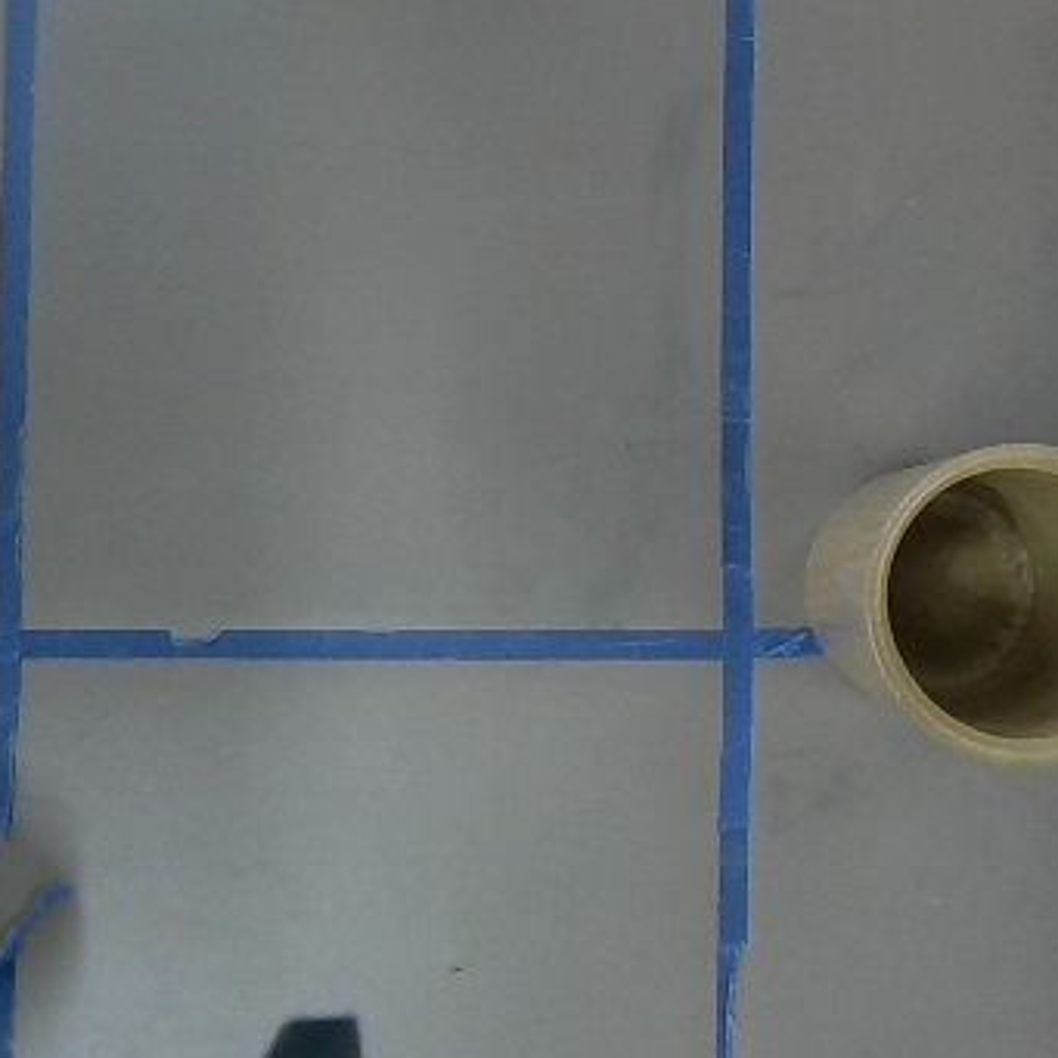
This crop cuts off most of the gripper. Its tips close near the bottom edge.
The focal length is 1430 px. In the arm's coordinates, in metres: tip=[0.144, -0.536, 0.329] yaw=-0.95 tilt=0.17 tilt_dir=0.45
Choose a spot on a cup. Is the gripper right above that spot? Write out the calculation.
Cup: at (994, 587)
Going straight down, the gripper lands at: (699, 759)
Error right in the image ≈ 0.100 m
Error up in the image ≈ 0.057 m
Image right, in the arm's axes = (cos(yaw), sin(yaw)) = (cos(-0.95), sin(-0.95)) = (0.582, -0.813)
Image up, in the arm's axes = (-sin(yaw), cos(yaw)) = (0.813, 0.582)
Move = error right · image right + error up · image up = 0.100 · (0.582, -0.813) + 0.057 · (0.813, 0.582) = (0.105, -0.048) m
Goal = tip + move = (0.144, -0.536) + (0.105, -0.048) = (0.249, -0.584) m
Length of the move = √(0.105² + (-0.048)²) = 0.115 m
Lined up (within 0.02 m)? 0.115 ≥ 0.02, so no
